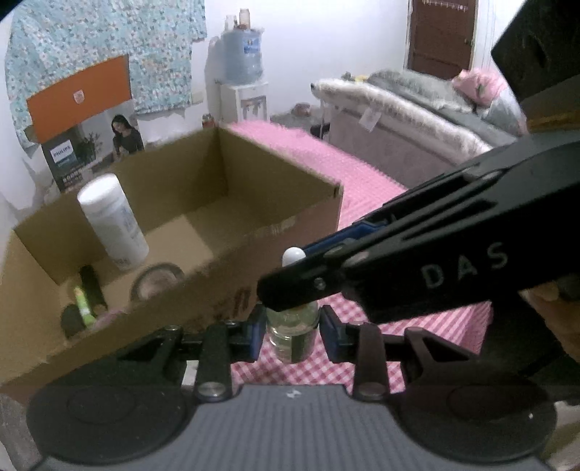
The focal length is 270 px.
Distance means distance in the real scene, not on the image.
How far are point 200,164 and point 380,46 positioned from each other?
2797 millimetres

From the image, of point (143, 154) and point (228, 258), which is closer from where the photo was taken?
point (228, 258)

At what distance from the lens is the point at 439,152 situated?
0.551 metres

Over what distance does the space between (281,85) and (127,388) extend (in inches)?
88.33

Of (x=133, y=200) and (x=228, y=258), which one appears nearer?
(x=228, y=258)

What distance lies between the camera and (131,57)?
1122 mm

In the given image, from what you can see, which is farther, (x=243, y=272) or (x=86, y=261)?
(x=86, y=261)

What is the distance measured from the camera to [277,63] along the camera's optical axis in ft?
5.576

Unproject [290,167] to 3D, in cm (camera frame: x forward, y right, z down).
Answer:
(24.6, 0.0, -8.2)

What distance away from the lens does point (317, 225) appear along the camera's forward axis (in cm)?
20.9

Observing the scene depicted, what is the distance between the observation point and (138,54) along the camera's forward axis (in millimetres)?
1136

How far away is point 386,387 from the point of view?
65mm

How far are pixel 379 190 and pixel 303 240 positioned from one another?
252mm

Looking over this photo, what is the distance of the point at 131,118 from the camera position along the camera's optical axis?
0.910 meters

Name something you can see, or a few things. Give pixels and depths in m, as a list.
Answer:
- dropper bottle [293, 335]: 0.139 m
- cardboard box [225, 268]: 0.168 m
- pink checked cloth [366, 192]: 0.400 m

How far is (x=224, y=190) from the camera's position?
0.383 meters

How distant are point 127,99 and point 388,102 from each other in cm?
97.1

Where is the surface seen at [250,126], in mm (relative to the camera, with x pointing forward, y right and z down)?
(575, -91, -297)
